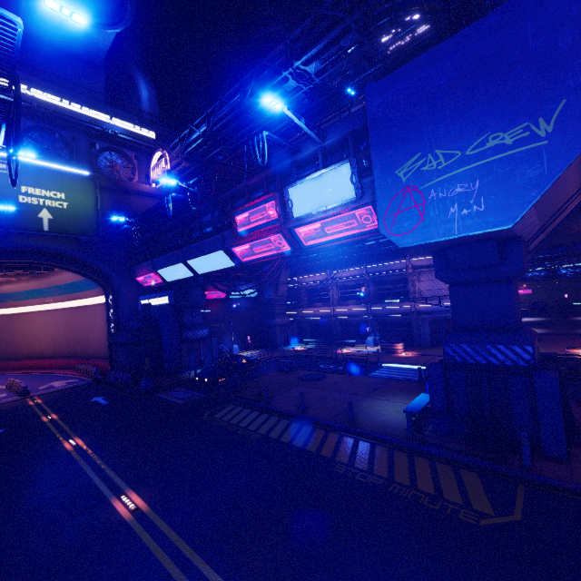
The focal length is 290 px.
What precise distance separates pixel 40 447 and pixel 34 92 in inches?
1077

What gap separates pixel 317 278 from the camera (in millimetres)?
37438

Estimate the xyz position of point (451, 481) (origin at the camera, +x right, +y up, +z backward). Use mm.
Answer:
(5023, -5956, -9055)

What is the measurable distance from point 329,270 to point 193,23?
53.9m

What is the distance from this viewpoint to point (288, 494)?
9148mm

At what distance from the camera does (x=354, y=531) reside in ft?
24.5

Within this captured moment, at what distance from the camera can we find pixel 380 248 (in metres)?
29.2

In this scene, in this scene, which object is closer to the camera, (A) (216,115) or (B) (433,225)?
(B) (433,225)

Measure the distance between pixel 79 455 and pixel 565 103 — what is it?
2114 centimetres

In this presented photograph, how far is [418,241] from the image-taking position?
32.0 ft

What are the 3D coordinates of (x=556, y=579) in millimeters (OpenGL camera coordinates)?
(5334, -5809, -5836)

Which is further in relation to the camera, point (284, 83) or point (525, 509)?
point (284, 83)

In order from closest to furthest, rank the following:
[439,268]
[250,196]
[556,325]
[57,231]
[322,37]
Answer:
1. [439,268]
2. [250,196]
3. [322,37]
4. [57,231]
5. [556,325]

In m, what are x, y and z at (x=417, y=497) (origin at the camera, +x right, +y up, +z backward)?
(3.71, -6.05, -8.52)

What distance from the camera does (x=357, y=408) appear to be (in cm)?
1513

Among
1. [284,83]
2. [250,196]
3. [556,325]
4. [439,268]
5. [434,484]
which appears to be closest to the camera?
[434,484]

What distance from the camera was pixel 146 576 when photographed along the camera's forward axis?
6.74m

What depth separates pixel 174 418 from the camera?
53.9ft

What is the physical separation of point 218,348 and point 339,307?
15.0 meters

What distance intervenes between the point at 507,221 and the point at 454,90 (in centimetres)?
437

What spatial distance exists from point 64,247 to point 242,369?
1780 centimetres

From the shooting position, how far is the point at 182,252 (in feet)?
68.2
